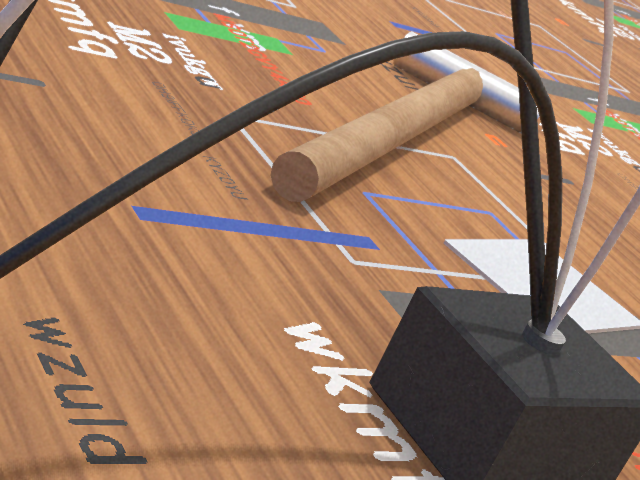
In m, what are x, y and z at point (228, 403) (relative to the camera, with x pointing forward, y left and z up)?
(0.433, 0.031, -0.056)

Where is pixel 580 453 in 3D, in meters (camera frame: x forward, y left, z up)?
(0.449, -0.093, -0.076)

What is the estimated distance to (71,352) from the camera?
0.42 metres

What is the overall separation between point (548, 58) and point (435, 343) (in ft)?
2.39

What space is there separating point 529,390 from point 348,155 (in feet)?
0.78

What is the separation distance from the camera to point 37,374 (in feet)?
1.32

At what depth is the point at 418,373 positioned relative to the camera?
0.46 metres

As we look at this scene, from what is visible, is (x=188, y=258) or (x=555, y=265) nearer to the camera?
(x=555, y=265)

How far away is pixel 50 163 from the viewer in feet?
1.77

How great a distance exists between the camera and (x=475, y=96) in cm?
86.0

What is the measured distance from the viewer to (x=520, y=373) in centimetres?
43.1

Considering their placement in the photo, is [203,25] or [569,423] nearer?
[569,423]

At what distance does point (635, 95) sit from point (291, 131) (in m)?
0.55

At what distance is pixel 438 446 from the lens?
0.45 metres

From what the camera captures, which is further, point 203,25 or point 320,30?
point 320,30

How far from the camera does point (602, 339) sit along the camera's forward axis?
61.6 cm

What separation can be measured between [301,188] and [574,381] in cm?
20.2
